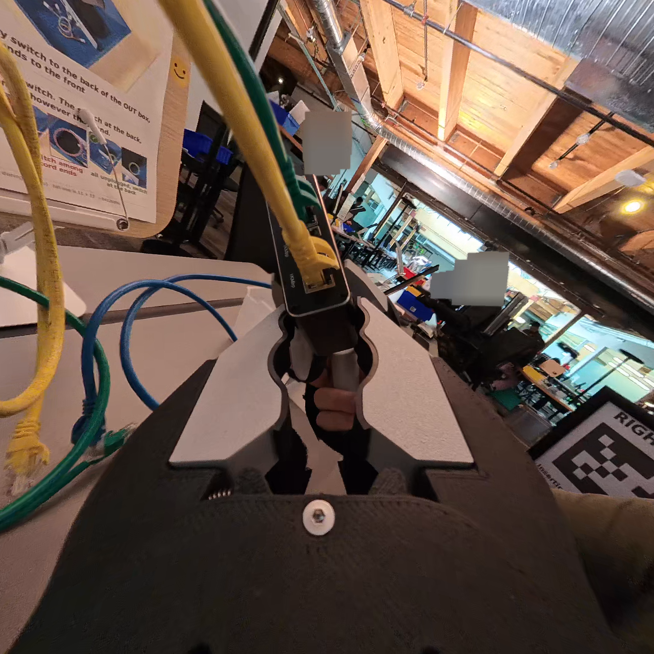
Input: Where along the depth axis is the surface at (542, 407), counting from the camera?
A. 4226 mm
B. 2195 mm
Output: A
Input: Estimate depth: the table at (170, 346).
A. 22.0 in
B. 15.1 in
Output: B
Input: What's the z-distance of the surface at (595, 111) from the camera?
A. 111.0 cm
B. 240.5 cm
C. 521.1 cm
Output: B
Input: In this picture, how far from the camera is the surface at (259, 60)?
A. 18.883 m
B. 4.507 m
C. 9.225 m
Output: B
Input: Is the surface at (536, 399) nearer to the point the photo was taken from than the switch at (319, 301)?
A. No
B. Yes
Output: A
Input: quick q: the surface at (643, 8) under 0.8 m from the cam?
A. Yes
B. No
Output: B
